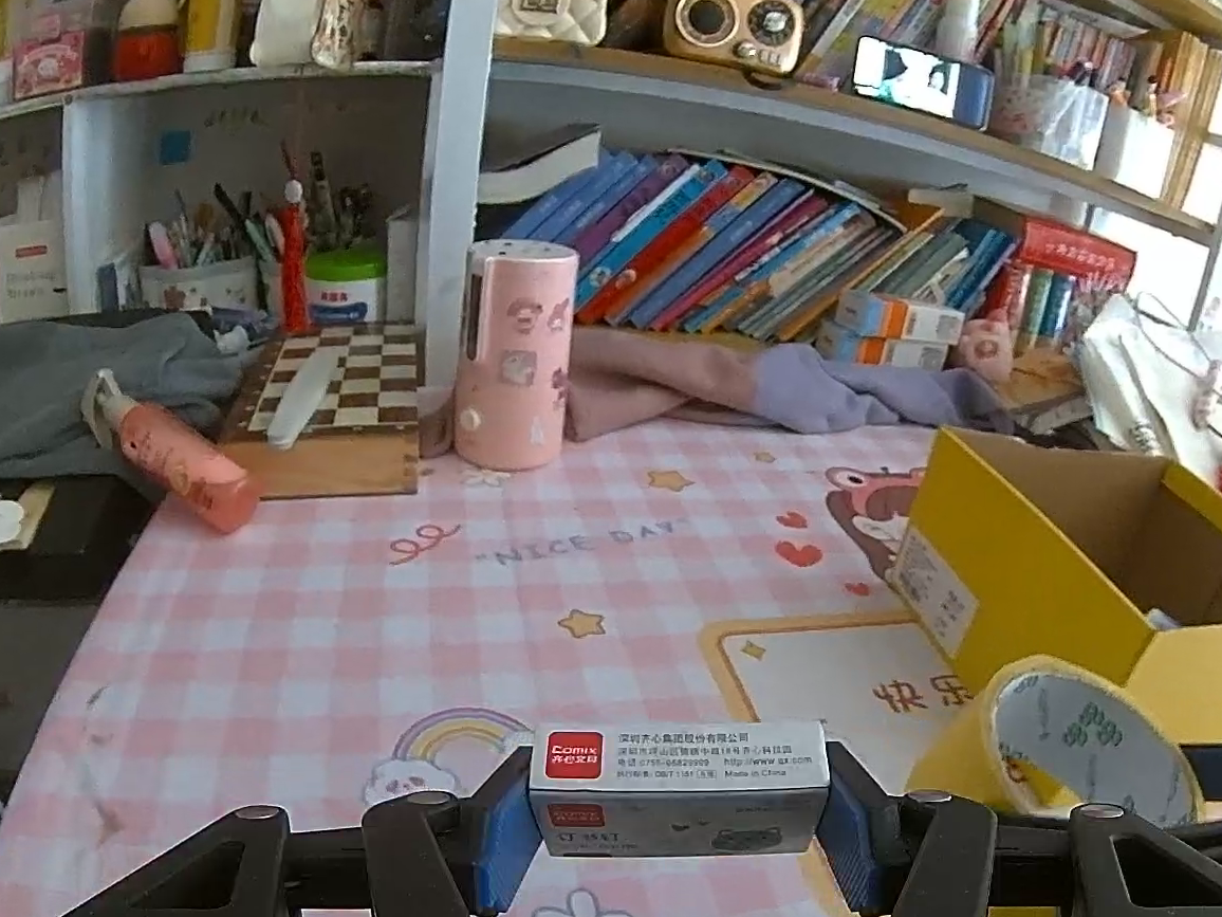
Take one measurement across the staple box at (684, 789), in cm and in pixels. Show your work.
True size ≈ 4.4 cm
Edges: (531, 793), (828, 786)
Size in the image = √((828 - 531)² + (793 - 786)²) = 297 px
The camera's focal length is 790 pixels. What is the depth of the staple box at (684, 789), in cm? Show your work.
Depth = focal length × true size / size in the image = 790 × 4.4 / 297 = 11.7 cm
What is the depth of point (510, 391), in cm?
54.7
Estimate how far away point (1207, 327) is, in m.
0.855
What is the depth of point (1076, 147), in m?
0.704
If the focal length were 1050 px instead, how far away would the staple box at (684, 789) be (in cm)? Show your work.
Depth = focal length × true size / size in the image = 1050 × 4.4 / 297 = 15.6 cm
